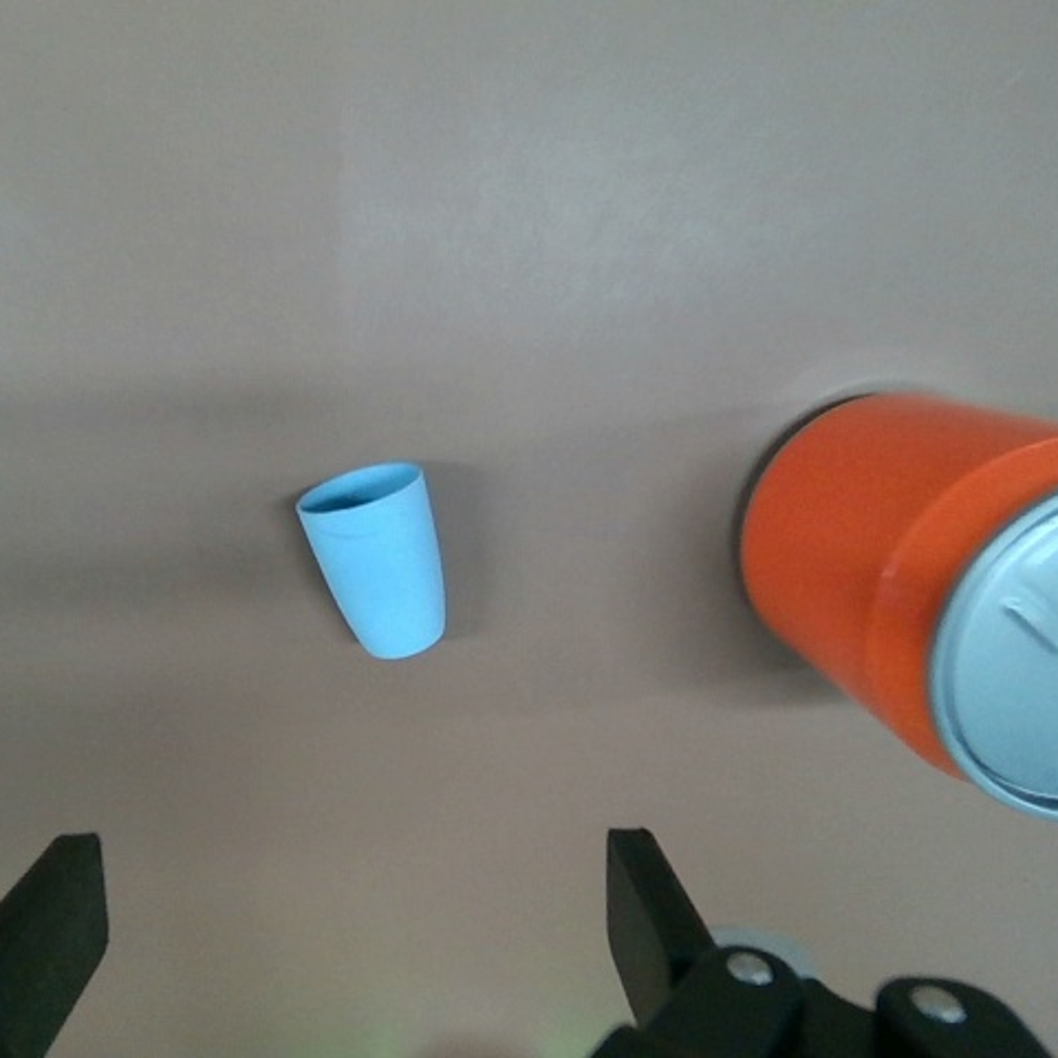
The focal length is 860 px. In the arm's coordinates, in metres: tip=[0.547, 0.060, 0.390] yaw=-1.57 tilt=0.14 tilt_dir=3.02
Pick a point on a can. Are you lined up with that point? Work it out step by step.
Can: at (871, 583)
Where the gripper would land: (397, 487)
Gap right in the picture ≈ 0.227 m
Gap up in the picture ≈ -0.029 m
Picture right, in the arm's axes = (cos(yaw), sin(yaw)) = (cos(-1.57), sin(-1.57)) = (0.001, -1.000)
Picture up, in the arm's axes = (-sin(yaw), cos(yaw)) = (1.000, 0.001)
Move = gap right × picture right + gap up × picture up = 0.227 × (0.001, -1.000) + (-0.029) × (1.000, 0.001) = (-0.029, -0.227) m
New position = tip + move = (0.547, 0.060) + (-0.029, -0.227) = (0.518, -0.167) m
Distance to move = √((-0.029)² + (-0.227)²) = 0.229 m
Lined up (within 0.02 m)? 0.229 ≥ 0.02, so no
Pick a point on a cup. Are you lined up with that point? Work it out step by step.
Cup: at (382, 560)
Where the gripper would land: (397, 487)
Gap right in the picture ≈ -0.009 m
Gap up in the picture ≈ -0.043 m
Picture right, in the arm's axes = (cos(yaw), sin(yaw)) = (cos(-1.57), sin(-1.57)) = (0.001, -1.000)
Picture up, in the arm's axes = (-sin(yaw), cos(yaw)) = (1.000, 0.001)
Move = gap right × picture right + gap up × picture up = -0.009 × (0.001, -1.000) + (-0.043) × (1.000, 0.001) = (-0.043, 0.009) m
New position = tip + move = (0.547, 0.060) + (-0.043, 0.009) = (0.504, 0.069) m
Distance to move = √((-0.043)² + 0.009²) = 0.044 m
Lined up (within 0.02 m)? 0.044 ≥ 0.02, so no
